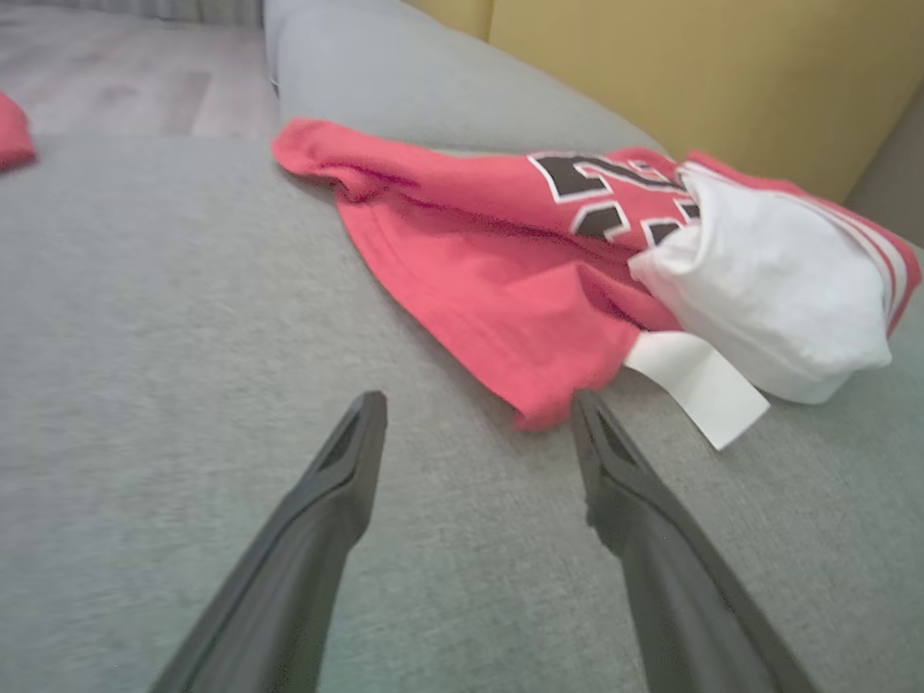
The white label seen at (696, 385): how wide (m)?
0.025 m
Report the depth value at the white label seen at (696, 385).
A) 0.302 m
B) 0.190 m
B
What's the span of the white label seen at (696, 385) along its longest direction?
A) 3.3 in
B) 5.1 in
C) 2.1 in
C
